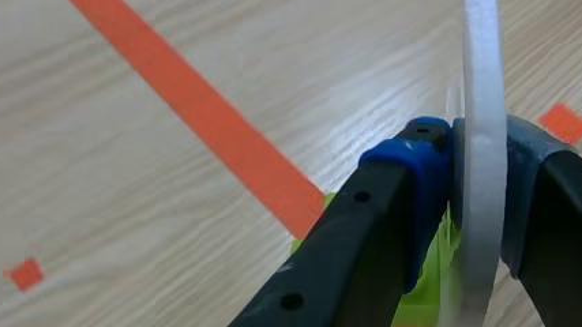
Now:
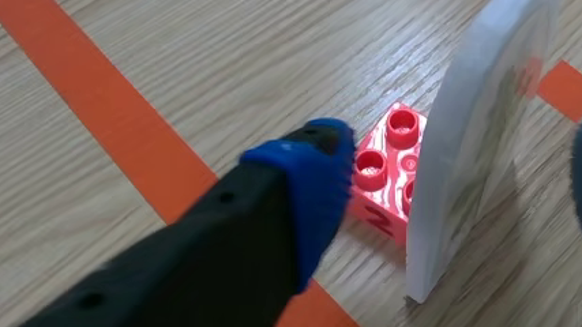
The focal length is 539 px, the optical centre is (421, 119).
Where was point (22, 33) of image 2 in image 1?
[133, 56]
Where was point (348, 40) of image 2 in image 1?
[396, 78]
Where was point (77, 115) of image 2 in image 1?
[185, 121]
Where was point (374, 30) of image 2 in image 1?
[416, 72]
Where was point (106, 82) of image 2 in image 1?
[207, 98]
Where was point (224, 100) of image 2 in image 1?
[302, 117]
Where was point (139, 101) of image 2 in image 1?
[234, 114]
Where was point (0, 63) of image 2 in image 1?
[118, 78]
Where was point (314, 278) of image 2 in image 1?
hidden
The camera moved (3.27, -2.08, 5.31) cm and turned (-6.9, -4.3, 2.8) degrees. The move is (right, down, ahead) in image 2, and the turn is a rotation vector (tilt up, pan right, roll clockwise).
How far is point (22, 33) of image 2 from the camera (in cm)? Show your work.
Same point in image 1: (133, 56)
Lens distortion: too large to triangulate
Depth ≈ 19.9 cm
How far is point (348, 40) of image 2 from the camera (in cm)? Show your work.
Same point in image 1: (396, 78)
Lens distortion: small
Corrected for the turn = (396, 78) rotated by (6.9, 4.3, -2.8) degrees = (433, 12)
Disparity in x = 433 - 348 = 85 px
Pixels from centre = 433 - 421 = 12 px
Depth = (focal length * move right - pixels from centre * move ahead) / disparity = (539 * 3.27 - 12 * 5.31) / 85 = (1762.53 - 63.72) / 85 = 1698.81 / 85 = 20.0 cm
